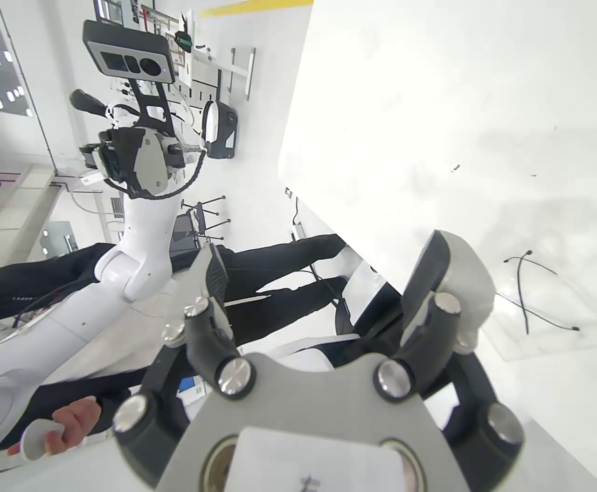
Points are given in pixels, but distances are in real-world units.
Going straight from the spot at pixel (172, 377) to the spot at pixel (552, 408) covers 0.371 m.
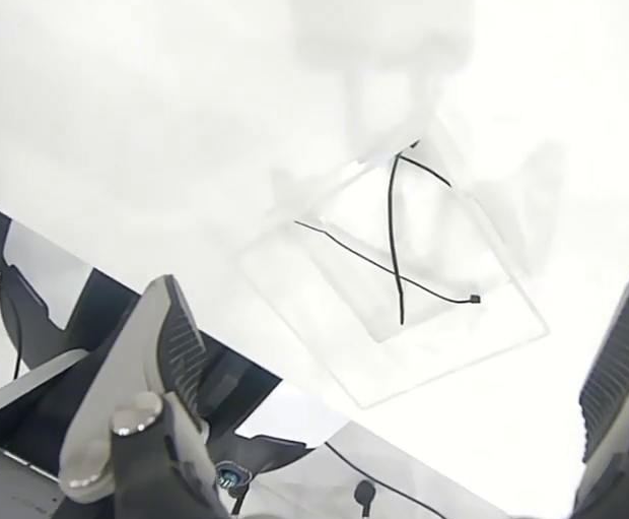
Going straight from the spot at pixel (11, 65) to the spot at pixel (277, 313) covers 0.160 m.
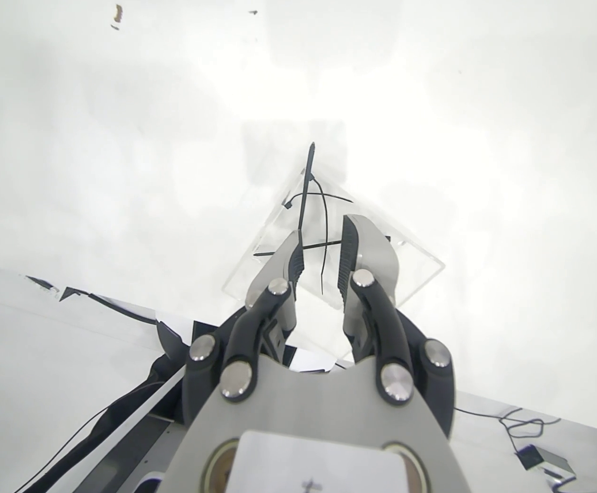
Going straight from the spot at pixel (130, 228) to the spot at pixel (391, 98) covers 0.210 m.
